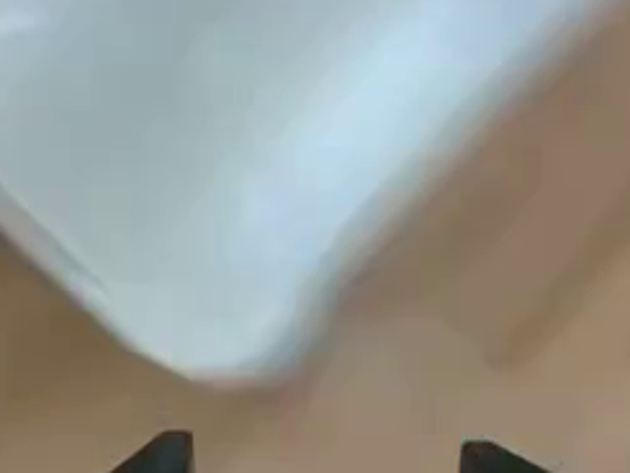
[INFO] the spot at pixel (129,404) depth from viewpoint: 256 mm
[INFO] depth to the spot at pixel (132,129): 260 mm
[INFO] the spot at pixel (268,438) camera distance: 265 mm
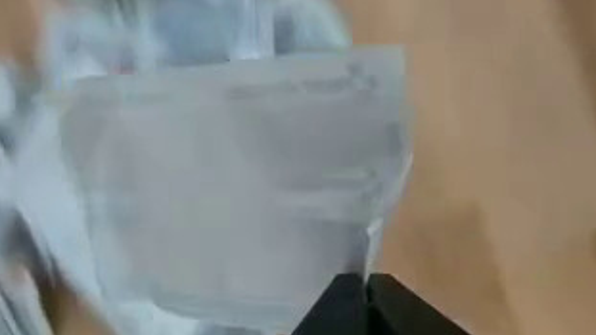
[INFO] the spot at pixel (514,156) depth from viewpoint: 199 mm
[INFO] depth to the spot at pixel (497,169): 200 mm
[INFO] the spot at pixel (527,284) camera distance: 196 mm
